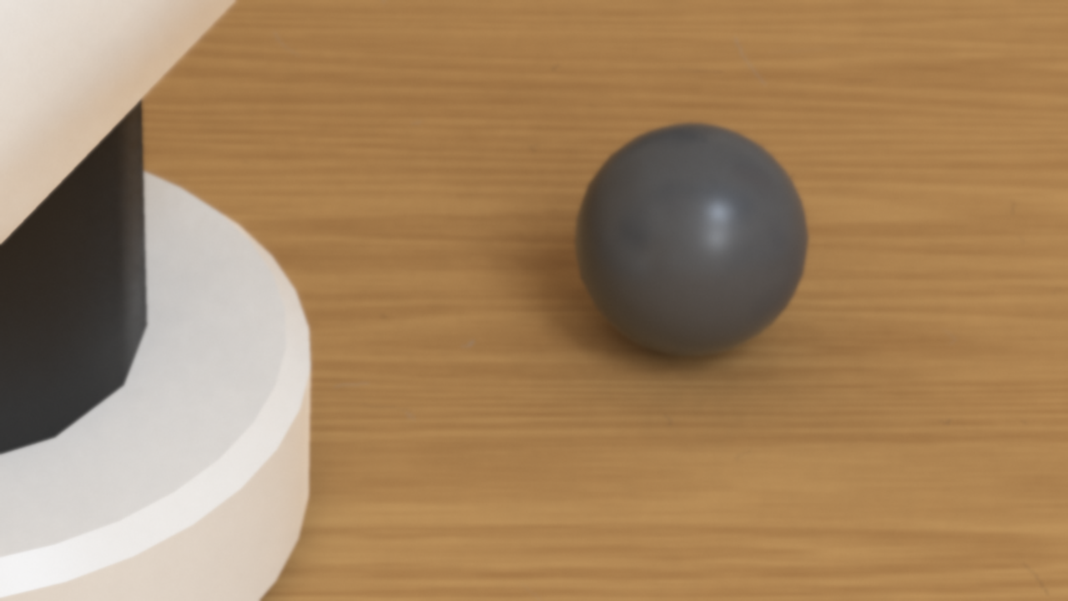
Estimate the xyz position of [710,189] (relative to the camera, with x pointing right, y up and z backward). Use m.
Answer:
(0.031, 0.020, -0.512)

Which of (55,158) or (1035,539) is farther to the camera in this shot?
(1035,539)

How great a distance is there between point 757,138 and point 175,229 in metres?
0.152

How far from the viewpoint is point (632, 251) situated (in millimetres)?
514

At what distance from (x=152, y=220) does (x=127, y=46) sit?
9.8 centimetres

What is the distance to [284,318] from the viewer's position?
1.576 feet

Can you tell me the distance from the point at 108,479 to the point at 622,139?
18.9cm

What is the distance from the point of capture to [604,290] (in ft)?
1.711

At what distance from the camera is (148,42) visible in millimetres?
416

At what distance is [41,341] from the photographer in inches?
17.28

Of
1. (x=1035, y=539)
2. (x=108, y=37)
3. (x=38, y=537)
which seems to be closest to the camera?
(x=108, y=37)

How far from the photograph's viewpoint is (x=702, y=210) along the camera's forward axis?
0.511 m

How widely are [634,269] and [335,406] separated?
59 mm

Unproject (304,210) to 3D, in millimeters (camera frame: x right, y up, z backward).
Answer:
(-45, 18, -572)

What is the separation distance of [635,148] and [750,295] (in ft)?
0.112

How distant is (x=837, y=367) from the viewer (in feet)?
1.766

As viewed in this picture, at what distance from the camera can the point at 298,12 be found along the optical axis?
0.638 metres

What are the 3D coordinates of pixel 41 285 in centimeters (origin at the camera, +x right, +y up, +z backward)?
(-7.4, 0.2, -43.3)

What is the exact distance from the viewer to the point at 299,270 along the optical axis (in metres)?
0.555

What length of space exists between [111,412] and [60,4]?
0.092 meters

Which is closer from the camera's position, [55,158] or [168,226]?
[55,158]

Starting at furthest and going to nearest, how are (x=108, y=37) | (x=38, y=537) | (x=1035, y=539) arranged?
(x=1035, y=539)
(x=38, y=537)
(x=108, y=37)
